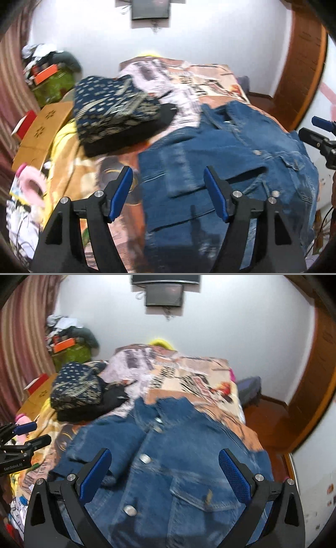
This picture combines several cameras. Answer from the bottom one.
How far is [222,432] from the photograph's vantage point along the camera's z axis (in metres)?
0.306

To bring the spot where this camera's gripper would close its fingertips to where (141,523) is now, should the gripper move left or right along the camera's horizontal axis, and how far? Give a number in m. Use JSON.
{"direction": "left", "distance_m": 0.035}

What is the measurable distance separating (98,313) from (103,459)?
1865 mm

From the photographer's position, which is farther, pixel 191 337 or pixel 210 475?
pixel 191 337

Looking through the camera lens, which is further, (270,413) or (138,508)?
(270,413)

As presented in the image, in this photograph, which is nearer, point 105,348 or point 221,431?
point 221,431

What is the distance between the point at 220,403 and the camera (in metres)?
0.538

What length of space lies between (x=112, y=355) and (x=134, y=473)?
1.741 m

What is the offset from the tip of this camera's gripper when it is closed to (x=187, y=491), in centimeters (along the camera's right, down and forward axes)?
(3.7, 8.6, 4.8)

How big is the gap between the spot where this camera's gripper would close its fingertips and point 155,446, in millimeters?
141

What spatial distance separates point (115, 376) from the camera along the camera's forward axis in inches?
24.05

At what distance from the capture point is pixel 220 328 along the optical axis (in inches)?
43.30

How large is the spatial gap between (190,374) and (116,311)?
1.327 m

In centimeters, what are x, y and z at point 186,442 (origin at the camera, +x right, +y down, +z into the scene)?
(5.2, 6.3, 28.6)

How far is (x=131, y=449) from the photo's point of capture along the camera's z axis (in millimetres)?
259

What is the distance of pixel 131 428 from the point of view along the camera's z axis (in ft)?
1.055

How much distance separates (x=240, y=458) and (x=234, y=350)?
1.456 m

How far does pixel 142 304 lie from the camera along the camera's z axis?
1051 mm

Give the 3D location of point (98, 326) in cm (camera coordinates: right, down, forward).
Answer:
(-86.0, -115.6, 125.7)

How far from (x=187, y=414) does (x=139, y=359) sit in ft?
1.736

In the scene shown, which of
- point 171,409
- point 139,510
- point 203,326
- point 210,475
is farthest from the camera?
point 203,326

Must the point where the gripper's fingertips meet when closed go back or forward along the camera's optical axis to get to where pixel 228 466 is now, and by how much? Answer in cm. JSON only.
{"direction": "back", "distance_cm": 4.1}

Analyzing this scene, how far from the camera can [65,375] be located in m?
0.373

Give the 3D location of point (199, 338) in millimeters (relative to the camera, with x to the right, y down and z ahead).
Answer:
(398, -855, 1250)

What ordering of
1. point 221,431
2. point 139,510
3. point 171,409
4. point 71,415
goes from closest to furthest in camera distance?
point 139,510, point 221,431, point 171,409, point 71,415

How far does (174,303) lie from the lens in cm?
96.3

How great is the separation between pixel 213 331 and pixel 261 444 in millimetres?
1281
